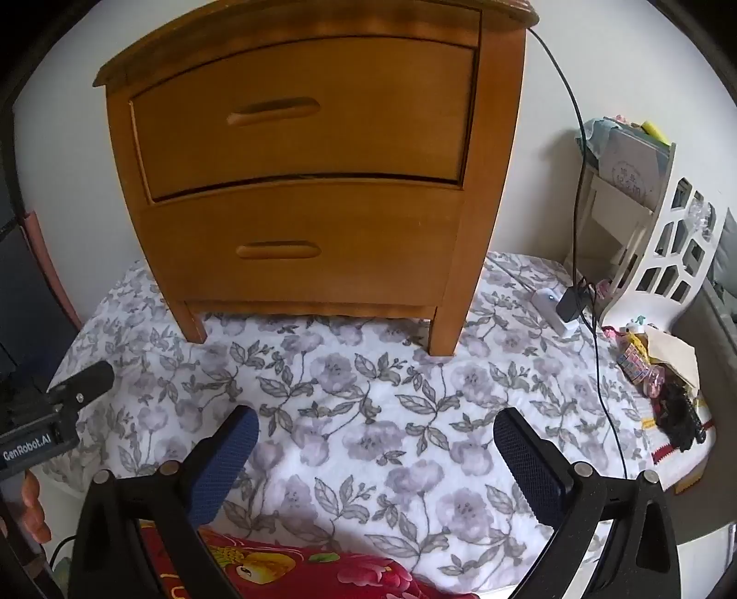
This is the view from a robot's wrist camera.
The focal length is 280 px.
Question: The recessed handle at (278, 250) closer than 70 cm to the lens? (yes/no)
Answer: Yes

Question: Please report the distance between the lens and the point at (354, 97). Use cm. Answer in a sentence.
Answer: The z-distance from the camera to the point at (354, 97) is 20.1 cm.

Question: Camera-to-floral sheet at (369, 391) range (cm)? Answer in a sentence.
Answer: The distance between the lens and the floral sheet at (369, 391) is 38.6 cm.

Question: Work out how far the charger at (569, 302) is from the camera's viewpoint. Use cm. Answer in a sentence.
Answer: Seen from the camera, the charger at (569, 302) lies at a depth of 44.4 cm.

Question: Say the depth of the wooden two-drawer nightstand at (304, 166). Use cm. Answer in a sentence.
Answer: The depth of the wooden two-drawer nightstand at (304, 166) is 25.2 cm.

